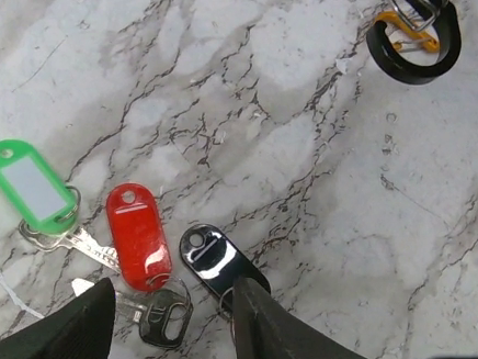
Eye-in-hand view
Operator: Name the side of the black clip at (430, 3) where the silver key at (77, 239) is, right or left.
Robot: left
Operator: If the black clip at (430, 3) is nudged a bit to the right in the camera view, does the horizontal gap between it and the green tag at (48, 205) shrink?
Robot: no
Operator: Towing the red clip at (131, 206) and the black clip at (430, 3) away from the lens together, is the black clip at (430, 3) the trailing one?
Robot: yes
Operator: Pulled directly away from the camera, would the red clip at (131, 206) lead the way ahead of the black clip at (430, 3)?
Robot: yes
Operator: In the camera's view, which way would the red clip at (131, 206) need to slide to line up with the green tag at (48, 205): left or right?
Robot: left
